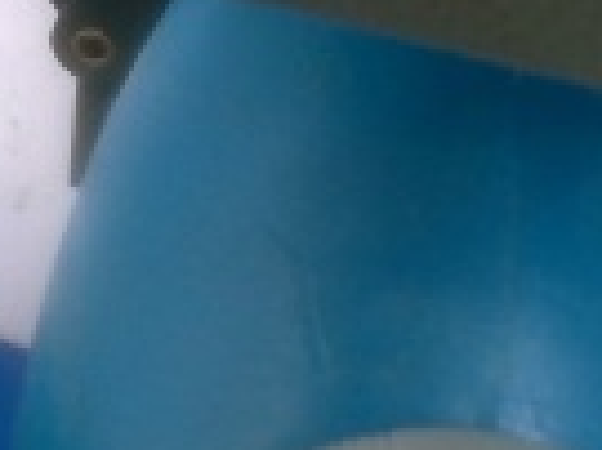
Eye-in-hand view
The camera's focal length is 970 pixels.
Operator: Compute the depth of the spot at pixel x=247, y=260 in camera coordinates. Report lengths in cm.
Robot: Approximately 7.5 centimeters
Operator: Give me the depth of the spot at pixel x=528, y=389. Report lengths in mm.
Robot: Approximately 72 millimeters
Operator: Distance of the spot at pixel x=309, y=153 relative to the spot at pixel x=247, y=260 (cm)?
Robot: Approximately 1.0 centimeters
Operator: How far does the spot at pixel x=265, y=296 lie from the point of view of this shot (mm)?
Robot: Approximately 74 millimeters
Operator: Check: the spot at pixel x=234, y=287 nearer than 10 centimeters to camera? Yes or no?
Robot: Yes
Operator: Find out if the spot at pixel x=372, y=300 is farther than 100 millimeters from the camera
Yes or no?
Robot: No
